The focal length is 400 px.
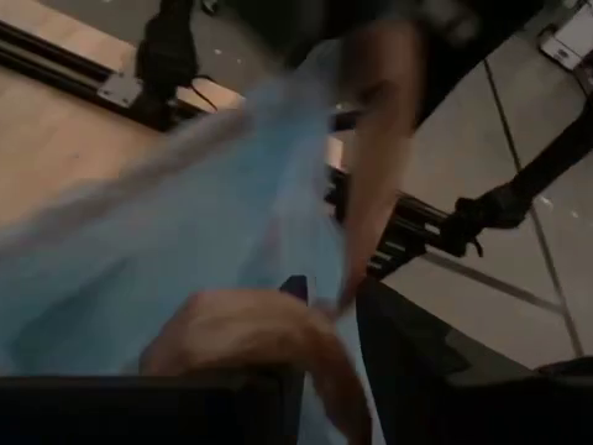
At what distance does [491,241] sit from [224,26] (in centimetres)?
205.2

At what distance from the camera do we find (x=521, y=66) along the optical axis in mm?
4315

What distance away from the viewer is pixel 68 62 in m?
0.65

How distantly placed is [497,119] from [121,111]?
3.36 meters

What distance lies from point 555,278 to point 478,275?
25.43 inches

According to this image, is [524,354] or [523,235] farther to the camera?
[523,235]

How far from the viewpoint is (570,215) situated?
2.90m

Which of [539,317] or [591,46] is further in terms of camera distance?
[591,46]

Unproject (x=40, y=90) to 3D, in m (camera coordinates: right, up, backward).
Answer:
(-0.395, 0.203, -0.615)

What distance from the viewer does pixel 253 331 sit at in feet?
0.24

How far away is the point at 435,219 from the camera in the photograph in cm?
80.6

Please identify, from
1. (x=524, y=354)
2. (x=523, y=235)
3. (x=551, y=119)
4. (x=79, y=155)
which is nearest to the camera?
(x=79, y=155)

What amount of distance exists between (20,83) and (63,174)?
0.599ft

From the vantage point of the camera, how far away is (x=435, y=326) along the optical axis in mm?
74

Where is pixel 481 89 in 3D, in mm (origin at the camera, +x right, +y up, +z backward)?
(1630, 1172, -3505)

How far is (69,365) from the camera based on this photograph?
16.34 inches

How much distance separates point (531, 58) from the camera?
459.3 centimetres

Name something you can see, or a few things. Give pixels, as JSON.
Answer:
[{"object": "film", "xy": [184, 235]}]
